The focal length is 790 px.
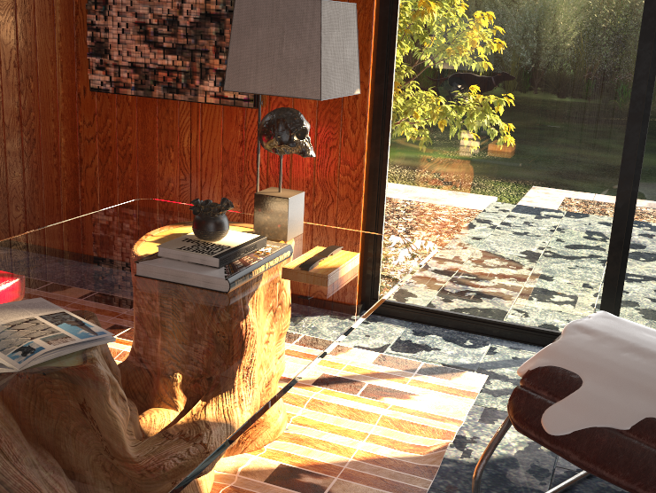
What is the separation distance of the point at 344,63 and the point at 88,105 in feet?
6.60

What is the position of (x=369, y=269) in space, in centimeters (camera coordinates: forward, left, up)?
(223, -12, -7)

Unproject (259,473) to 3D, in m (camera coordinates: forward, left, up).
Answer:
(2.35, 0.20, -0.67)

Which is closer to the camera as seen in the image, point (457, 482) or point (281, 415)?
point (457, 482)

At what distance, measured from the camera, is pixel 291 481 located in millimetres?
2327

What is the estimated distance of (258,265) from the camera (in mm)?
2118

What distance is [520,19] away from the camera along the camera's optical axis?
3.11 m

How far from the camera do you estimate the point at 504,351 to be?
3.31 meters

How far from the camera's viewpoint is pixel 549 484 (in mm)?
2365

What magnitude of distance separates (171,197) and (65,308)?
2069 mm

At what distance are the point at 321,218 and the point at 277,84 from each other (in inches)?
54.0

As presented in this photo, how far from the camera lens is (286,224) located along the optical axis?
2.45 metres

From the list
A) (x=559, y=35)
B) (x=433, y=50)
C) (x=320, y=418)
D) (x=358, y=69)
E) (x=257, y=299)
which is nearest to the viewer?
(x=257, y=299)

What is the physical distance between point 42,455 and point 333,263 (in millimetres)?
1057

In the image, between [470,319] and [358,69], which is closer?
[358,69]

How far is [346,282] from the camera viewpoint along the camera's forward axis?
2.12 metres

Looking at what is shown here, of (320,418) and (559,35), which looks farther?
(559,35)

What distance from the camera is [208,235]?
7.08ft

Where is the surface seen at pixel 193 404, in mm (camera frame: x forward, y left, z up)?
(1425, 240, -283)

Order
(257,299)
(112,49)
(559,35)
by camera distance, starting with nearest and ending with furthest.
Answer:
(257,299)
(559,35)
(112,49)

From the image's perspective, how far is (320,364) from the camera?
310 centimetres

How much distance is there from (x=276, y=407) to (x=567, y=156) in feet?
5.17

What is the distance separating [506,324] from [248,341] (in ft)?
6.50
